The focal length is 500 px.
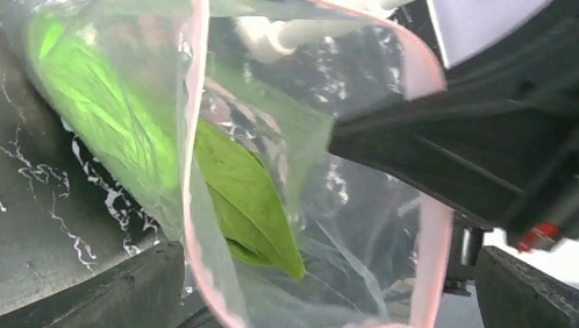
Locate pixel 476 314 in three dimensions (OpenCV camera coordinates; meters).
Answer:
(0.285, 0.230, 0.732)

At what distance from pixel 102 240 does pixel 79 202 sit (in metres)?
0.036

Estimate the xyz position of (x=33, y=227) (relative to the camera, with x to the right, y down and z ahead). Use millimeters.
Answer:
(-195, 49, 399)

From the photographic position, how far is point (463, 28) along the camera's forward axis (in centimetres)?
76.7

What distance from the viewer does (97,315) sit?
98mm

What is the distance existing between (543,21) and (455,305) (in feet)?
2.007

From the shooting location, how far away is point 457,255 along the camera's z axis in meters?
0.503

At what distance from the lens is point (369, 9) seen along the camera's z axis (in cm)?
39.9

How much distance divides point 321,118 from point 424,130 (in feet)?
0.177

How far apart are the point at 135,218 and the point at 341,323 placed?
26.8cm

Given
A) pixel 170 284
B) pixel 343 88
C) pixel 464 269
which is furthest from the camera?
pixel 464 269

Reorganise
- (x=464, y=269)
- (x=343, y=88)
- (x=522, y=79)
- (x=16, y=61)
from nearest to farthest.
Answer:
1. (x=522, y=79)
2. (x=343, y=88)
3. (x=16, y=61)
4. (x=464, y=269)

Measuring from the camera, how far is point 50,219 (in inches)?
16.00

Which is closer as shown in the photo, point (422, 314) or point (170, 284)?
point (170, 284)

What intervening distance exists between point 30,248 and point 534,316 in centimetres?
38.8

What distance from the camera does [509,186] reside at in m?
0.188

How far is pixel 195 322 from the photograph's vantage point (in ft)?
1.546

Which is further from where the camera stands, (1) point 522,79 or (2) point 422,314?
(2) point 422,314

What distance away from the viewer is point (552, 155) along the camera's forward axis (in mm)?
170

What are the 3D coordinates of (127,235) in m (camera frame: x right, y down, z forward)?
(-0.138, 0.062, 0.440)

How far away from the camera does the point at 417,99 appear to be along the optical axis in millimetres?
190

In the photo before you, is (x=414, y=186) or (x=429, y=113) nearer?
(x=429, y=113)
